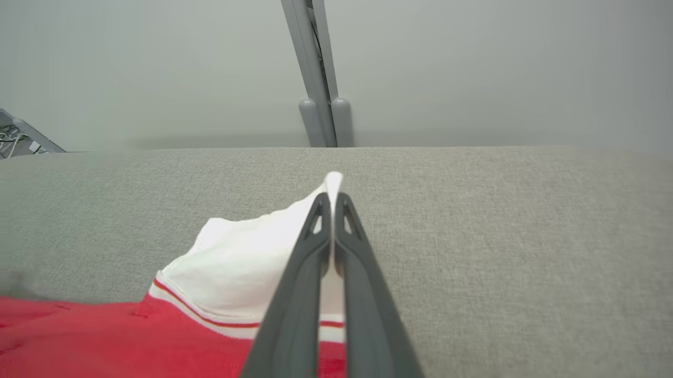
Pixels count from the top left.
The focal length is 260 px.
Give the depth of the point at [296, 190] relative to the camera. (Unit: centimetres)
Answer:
25.5
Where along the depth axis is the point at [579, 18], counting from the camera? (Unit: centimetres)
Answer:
34.2
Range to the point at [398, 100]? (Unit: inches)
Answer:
20.1
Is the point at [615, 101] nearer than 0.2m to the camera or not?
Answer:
no
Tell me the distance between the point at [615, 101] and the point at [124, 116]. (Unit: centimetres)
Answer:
108.4
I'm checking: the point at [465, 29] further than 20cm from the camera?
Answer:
yes
